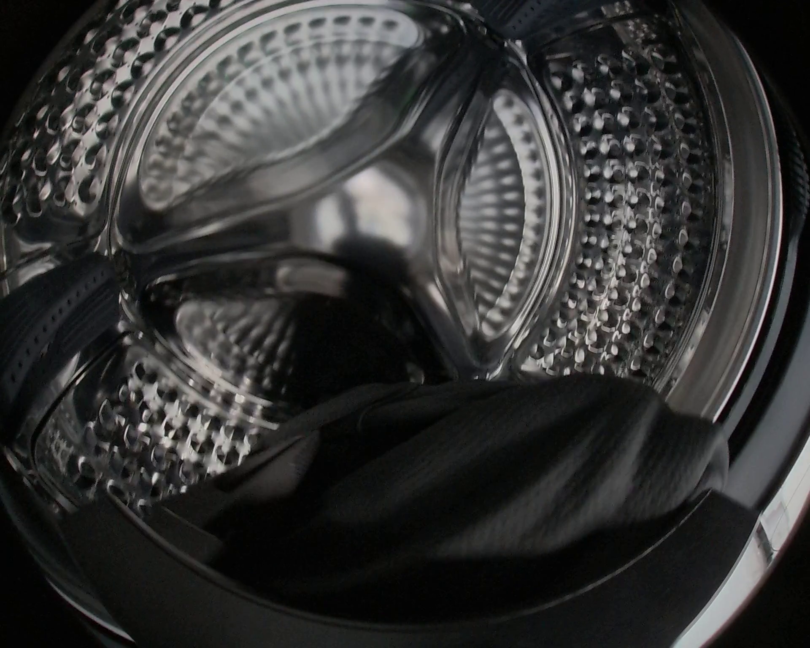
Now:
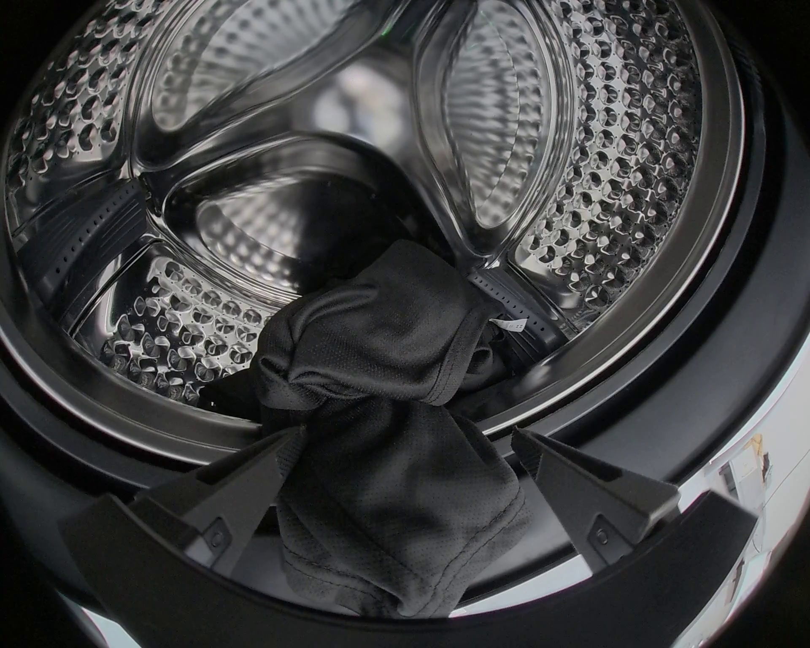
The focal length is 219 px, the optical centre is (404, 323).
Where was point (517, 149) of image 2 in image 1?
[519, 255]
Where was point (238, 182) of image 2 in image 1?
[227, 287]
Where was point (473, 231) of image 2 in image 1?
[477, 342]
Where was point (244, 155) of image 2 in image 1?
[238, 258]
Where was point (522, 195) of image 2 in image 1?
[523, 300]
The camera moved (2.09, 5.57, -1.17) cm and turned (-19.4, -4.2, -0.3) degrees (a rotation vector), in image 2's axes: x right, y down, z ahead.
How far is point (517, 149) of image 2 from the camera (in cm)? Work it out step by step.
In image 1: (519, 255)
Lens distortion: too large to triangulate
Estimated depth ≈ 20.4 cm
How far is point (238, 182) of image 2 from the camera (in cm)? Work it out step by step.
In image 1: (227, 287)
Lens distortion: too large to triangulate
Estimated depth ≈ 15.9 cm
